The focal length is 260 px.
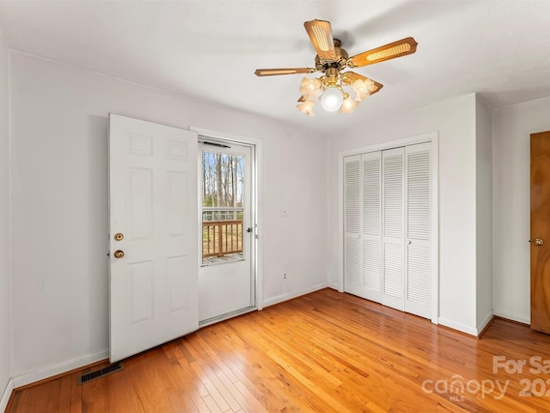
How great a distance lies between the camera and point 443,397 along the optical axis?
179cm

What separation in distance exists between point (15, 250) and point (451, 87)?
3.81 m

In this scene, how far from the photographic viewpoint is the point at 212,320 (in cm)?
297

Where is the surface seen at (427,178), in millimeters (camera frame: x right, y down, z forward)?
(1735, -318, 2937)

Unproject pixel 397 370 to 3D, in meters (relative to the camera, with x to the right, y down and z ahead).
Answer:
(0.98, 1.31, 2.08)

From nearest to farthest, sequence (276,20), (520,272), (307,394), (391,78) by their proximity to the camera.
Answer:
(276,20) → (307,394) → (391,78) → (520,272)

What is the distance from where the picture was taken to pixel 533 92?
2512 mm

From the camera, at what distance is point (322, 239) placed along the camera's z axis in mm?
4084

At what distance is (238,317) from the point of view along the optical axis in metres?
3.11

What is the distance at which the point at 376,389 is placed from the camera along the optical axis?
1881mm

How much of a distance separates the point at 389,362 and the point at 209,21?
2.83 metres

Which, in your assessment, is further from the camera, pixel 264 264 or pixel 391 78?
pixel 264 264

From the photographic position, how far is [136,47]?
1879 mm

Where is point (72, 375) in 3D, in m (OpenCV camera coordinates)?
(-1.56, 1.31, 2.09)

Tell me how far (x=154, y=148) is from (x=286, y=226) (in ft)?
6.23

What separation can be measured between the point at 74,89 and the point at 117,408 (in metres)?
2.36

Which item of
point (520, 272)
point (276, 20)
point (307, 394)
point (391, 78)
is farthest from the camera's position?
point (520, 272)

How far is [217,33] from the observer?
1.69m

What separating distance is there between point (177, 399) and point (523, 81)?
150 inches

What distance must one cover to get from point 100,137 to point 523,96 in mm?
4054

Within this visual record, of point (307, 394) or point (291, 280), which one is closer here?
point (307, 394)

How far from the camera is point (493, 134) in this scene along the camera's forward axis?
9.85ft

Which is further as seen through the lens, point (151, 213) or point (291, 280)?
point (291, 280)
